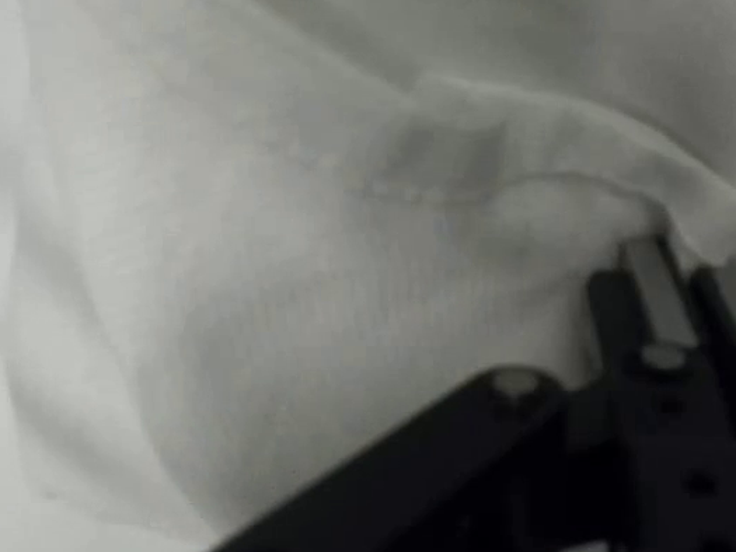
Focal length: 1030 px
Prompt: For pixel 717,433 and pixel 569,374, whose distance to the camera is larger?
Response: pixel 569,374

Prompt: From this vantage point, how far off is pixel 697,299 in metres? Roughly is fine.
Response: 0.16

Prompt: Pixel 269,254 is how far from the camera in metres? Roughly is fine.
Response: 0.17

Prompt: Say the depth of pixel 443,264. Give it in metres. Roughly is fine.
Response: 0.17

